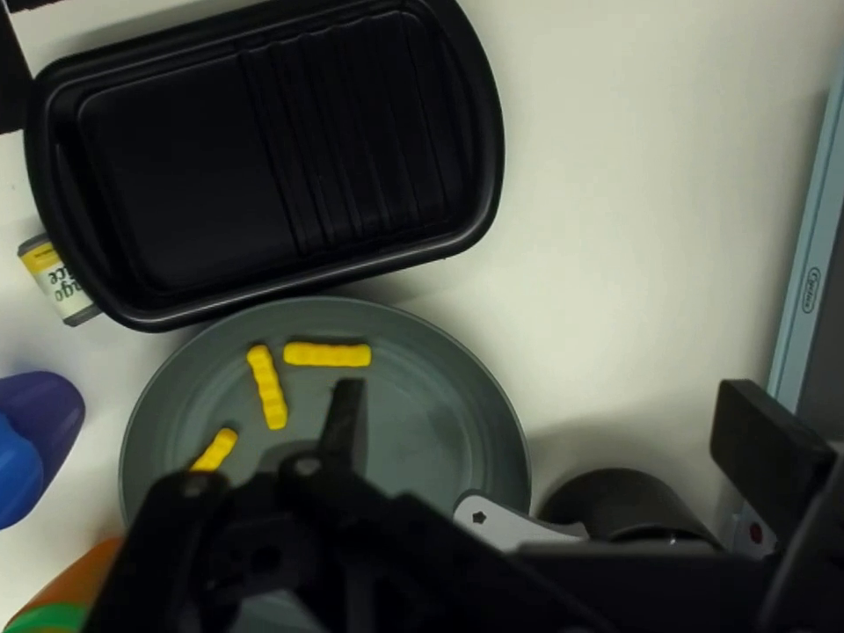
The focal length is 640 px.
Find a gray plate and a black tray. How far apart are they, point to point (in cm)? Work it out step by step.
Gray plate: pixel (415, 418), depth ≈ 42.3 cm
Black tray: pixel (183, 192), depth ≈ 38.6 cm
Offset in the image plane ≈ 19.8 cm
Depth offset = 42.3 - 38.6 = 3.7 cm
Straight-line distance = √(offset in the image plane² + depth offset²) = √(19.8² + 3.7²) = 20.1 cm
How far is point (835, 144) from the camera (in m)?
0.350
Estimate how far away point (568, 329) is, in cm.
41.7
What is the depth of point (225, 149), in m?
0.379
